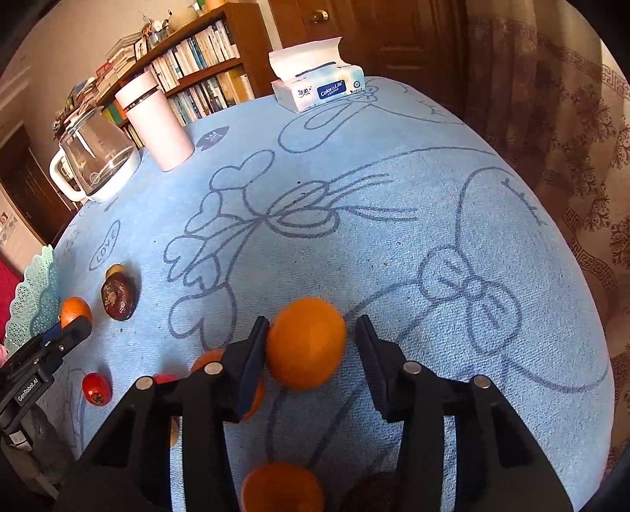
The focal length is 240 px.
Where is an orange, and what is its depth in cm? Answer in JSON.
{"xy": [305, 349], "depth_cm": 9.7}
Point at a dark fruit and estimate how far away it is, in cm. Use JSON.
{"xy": [119, 294], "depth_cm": 15.4}
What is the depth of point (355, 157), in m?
0.209
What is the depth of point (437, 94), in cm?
75.9
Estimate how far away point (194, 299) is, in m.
0.159
